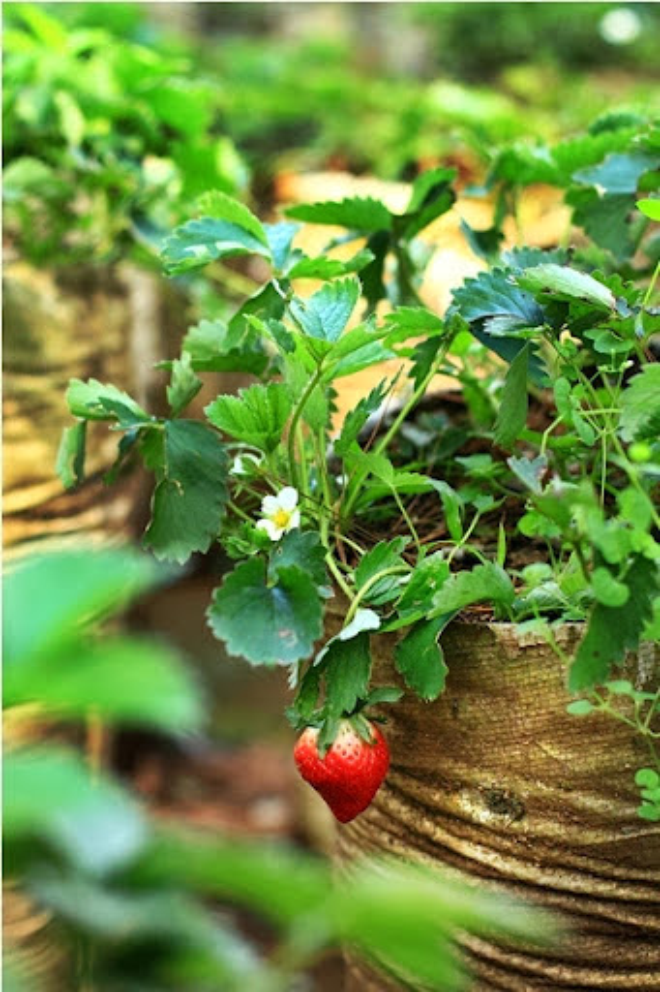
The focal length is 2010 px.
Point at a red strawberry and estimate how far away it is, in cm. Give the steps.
Position in the image: (345, 768)
Edges: (300, 735), (376, 791)
Size in the image = sqrt((376 - 300)**2 + (791 - 735)**2) = 94 px
True size ~ 3.0 cm
Depth = focal length * true size / size in the image = 2010 * 3.0 / 94 = 64.1 cm
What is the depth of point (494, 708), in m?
0.665
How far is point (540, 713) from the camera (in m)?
0.658
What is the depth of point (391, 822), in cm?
72.0
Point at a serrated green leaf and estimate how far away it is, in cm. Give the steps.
Position in the image: (188, 493)
Edges: (177, 560), (198, 423)
Size in the image = sqrt((198 - 177)**2 + (560 - 423)**2) = 139 px
True size ~ 4.7 cm
Depth = focal length * true size / size in the image = 2010 * 4.7 / 139 = 68.0 cm
